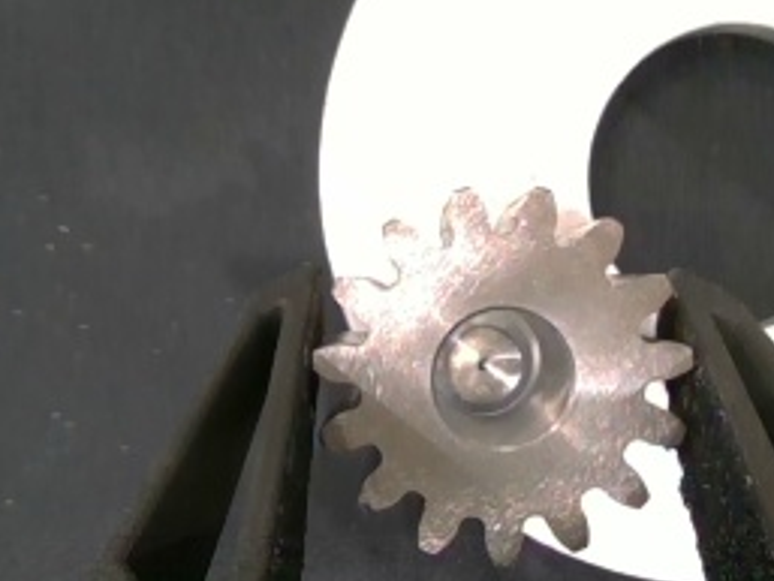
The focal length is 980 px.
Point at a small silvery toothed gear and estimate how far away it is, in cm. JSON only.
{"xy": [498, 353], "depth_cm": 10.8}
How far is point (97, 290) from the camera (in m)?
0.17
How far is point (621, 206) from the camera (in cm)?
17.1
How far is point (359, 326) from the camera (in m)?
0.11
